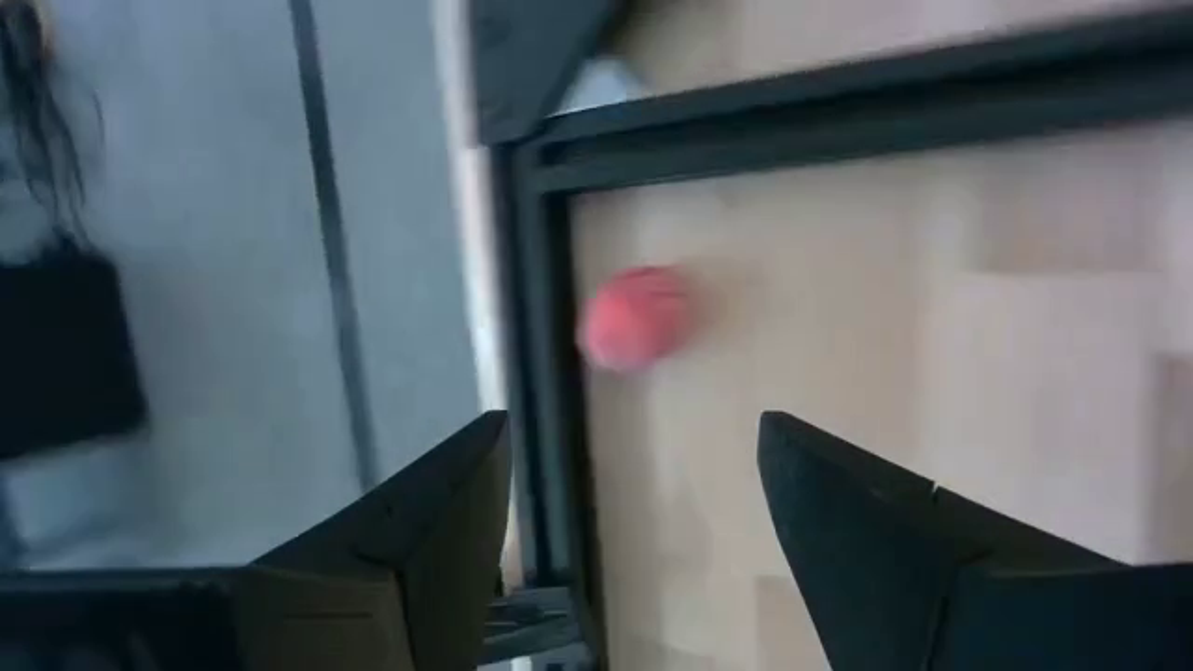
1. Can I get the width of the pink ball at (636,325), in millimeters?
Side to side, the width of the pink ball at (636,325) is about 35 mm.
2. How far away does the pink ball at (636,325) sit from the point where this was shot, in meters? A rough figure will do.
The z-distance from the camera to the pink ball at (636,325) is 0.16 m.
